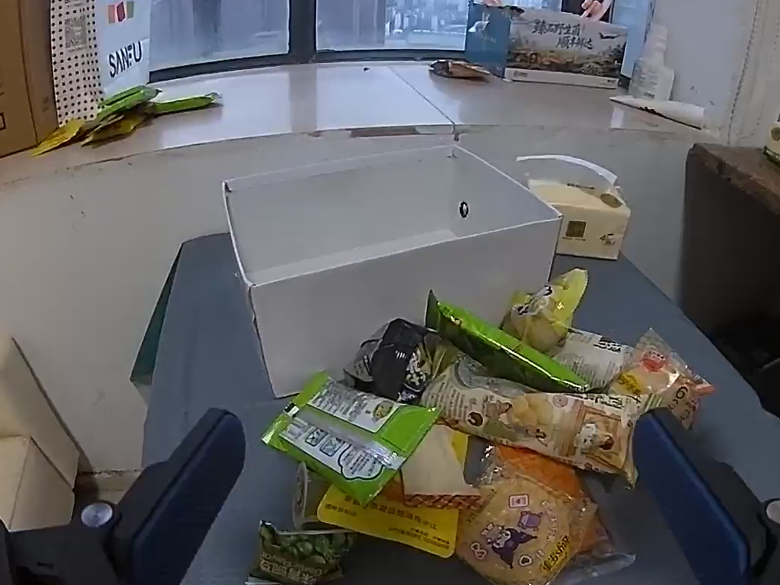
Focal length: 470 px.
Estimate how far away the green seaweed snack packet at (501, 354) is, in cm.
36.0
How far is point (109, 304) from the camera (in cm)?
58.6
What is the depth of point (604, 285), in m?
0.556
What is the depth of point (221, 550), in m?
0.260
